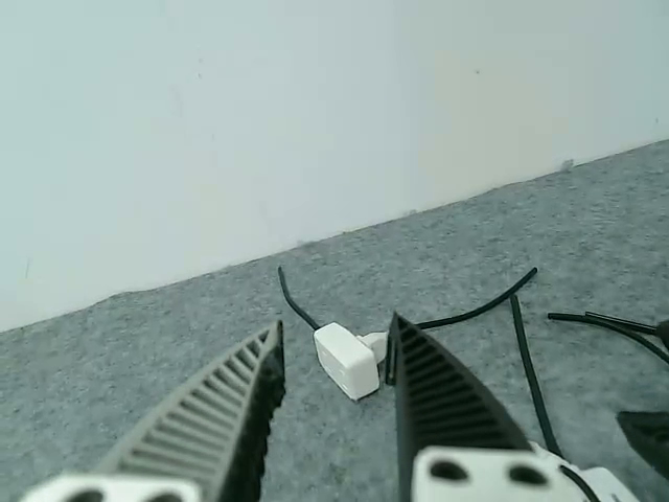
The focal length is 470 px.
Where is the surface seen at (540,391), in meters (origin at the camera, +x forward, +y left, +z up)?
(0.269, -0.118, -0.080)

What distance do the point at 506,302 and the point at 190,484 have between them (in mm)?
311

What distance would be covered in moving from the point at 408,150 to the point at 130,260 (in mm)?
289

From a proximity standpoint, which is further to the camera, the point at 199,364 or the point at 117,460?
the point at 199,364

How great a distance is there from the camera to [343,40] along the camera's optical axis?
1.372 feet

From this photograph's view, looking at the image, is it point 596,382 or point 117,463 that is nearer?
point 117,463

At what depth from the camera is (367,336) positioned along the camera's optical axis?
303mm

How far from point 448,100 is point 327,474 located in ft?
1.191

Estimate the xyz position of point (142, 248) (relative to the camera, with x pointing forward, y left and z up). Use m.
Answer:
(0.440, 0.177, 0.003)

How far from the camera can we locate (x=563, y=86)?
494mm

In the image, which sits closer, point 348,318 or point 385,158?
point 348,318

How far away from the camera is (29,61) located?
1.187 ft

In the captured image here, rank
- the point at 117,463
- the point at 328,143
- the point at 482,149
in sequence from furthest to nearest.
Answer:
1. the point at 482,149
2. the point at 328,143
3. the point at 117,463

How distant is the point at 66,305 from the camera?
44.1cm

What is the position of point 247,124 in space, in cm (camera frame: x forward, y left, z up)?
(42.3, 7.6, 11.3)

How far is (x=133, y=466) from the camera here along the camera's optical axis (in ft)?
0.254

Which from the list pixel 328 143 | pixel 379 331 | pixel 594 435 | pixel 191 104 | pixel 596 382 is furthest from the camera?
pixel 328 143

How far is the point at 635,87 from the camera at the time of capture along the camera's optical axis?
0.518 m

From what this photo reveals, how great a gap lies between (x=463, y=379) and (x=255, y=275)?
363 mm

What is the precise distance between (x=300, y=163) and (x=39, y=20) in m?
0.232

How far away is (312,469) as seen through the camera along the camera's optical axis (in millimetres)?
252

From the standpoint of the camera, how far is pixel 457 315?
0.342 metres

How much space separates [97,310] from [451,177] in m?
0.372
